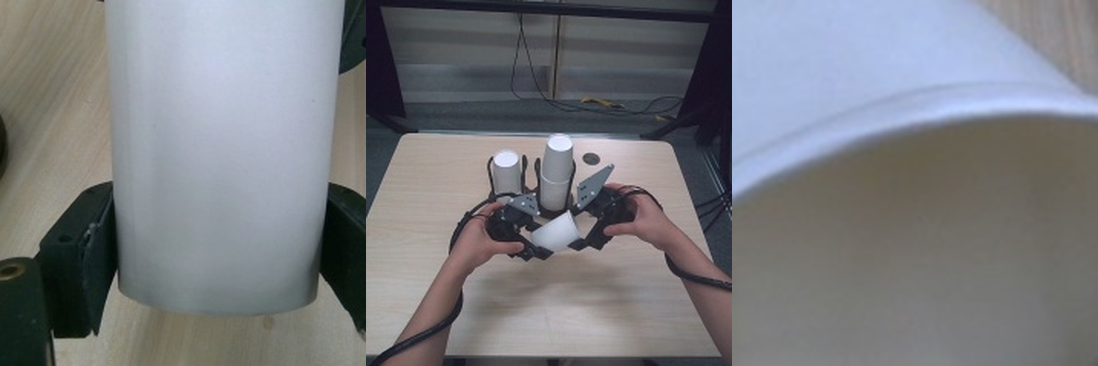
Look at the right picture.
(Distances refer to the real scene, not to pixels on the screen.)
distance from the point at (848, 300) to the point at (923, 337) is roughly 1.2 cm
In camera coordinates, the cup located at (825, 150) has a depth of 5.5 cm.
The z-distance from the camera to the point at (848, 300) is 10.5 cm.
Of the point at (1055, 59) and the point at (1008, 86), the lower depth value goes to the point at (1008, 86).
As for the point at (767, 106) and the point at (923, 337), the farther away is the point at (923, 337).
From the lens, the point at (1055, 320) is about 9.7 cm away.
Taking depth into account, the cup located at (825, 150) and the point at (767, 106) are 0.8 cm apart.
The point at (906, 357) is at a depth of 10.2 cm.
